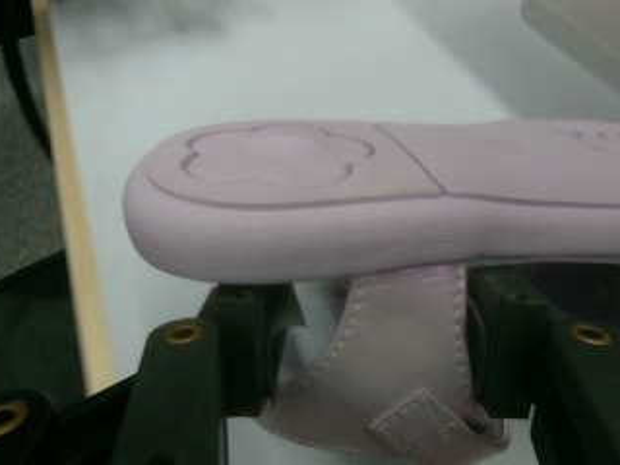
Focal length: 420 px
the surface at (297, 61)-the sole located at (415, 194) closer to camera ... the sole located at (415, 194)
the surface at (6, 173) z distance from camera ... 119.0 centimetres
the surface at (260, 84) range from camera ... 20.7 centimetres
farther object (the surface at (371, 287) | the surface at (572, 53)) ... the surface at (572, 53)
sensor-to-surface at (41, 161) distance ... 120.2 centimetres
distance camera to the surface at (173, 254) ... 6.4 centimetres
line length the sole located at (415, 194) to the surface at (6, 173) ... 142.6 centimetres
